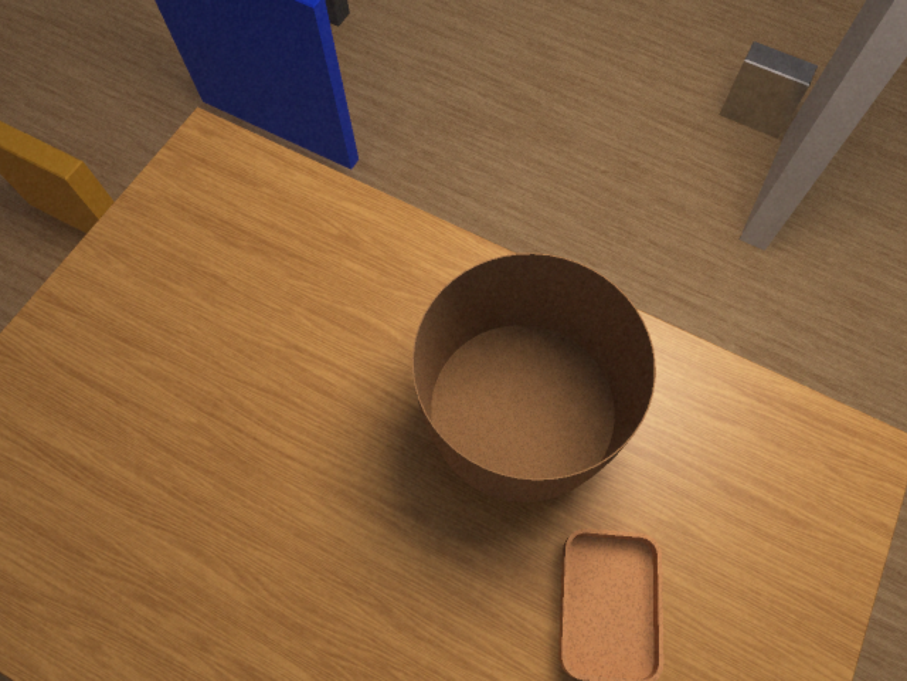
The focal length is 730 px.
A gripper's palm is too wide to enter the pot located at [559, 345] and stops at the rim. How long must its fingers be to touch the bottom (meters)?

Around 0.157 meters.

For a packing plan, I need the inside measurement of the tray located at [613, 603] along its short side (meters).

Around 0.095 meters.

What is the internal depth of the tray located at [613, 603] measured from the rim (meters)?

Around 0.022 meters.

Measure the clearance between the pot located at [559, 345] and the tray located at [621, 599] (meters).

Around 0.041 meters.

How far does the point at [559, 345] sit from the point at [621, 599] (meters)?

Around 0.302 meters.

